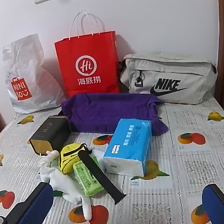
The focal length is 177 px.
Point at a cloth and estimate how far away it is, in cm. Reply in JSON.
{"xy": [113, 111], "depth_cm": 64.4}
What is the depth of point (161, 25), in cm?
65.9
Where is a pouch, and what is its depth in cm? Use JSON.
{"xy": [69, 158], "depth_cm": 38.3}
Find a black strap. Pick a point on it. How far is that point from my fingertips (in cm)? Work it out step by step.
Where the fingertips would meet: pixel (129, 182), depth ≈ 12.9 cm
Black strap: pixel (102, 177), depth ≈ 36.3 cm
Forward = object depth − fingertip depth = 36.3 − 12.9 = 23.4 cm
Right of the fingertips ≈ -5.5 cm
Down from the fingertips ≈ 5.6 cm
Total distance = √(forward² + right² + down²) = √(23.4² + (-5.5)² + 5.6²) = 24.7 cm
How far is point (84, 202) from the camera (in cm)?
33.5
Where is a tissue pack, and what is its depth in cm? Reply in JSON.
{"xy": [129, 146], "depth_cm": 40.2}
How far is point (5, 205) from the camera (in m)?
0.34
